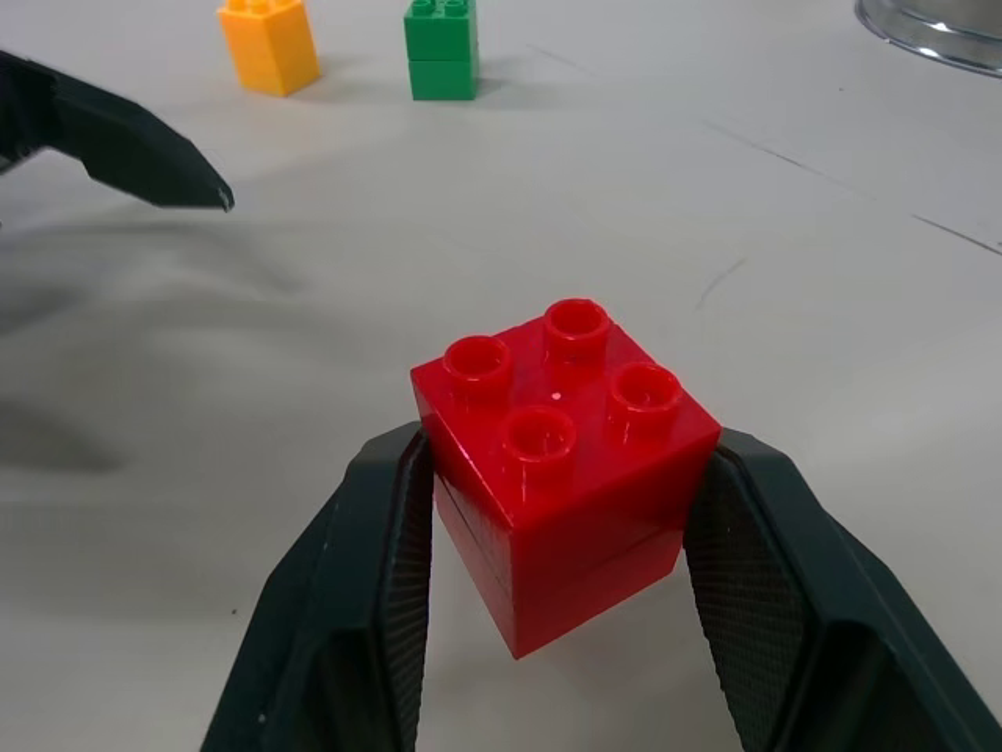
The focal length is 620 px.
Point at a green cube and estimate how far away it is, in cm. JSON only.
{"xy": [440, 27], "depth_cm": 26.2}
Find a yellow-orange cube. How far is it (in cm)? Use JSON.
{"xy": [270, 38], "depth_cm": 27.3}
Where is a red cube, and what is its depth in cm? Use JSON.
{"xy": [572, 447], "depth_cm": 7.3}
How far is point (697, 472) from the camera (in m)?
0.08
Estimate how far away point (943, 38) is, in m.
0.32
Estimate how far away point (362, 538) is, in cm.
6.7
